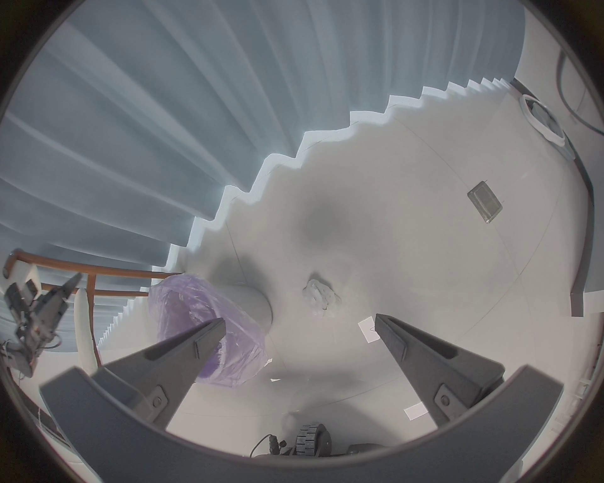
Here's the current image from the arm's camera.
(1) Is it point (x=376, y=289) or point (x=243, y=240) that's closer to the camera? Format: JSON
Solution: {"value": "point (x=376, y=289)"}
(2) What's the distance to point (x=337, y=262) from the camera position (mm)? Roughly is fine. Format: JSON
Solution: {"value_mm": 448}
(3) What's the distance from my viewpoint to point (x=176, y=161) (mm)? Roughly is fine. Format: JSON
Solution: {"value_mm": 386}
(4) What's the depth to point (x=368, y=211) (mm)? Roughly is fine. Format: JSON
Solution: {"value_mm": 455}
(5) Where along the depth axis is point (x=317, y=257), counting from the camera (mm)? Roughly is fine. Format: JSON
Solution: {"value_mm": 469}
(6) Estimate depth: point (x=300, y=305). Report lengths in mm. Roughly is fine. Format: JSON
Solution: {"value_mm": 450}
(7) Could you tell me how far apart point (x=337, y=262) and point (x=300, y=305) really are (mm)? Roughly is fine. Format: JSON
Solution: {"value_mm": 161}
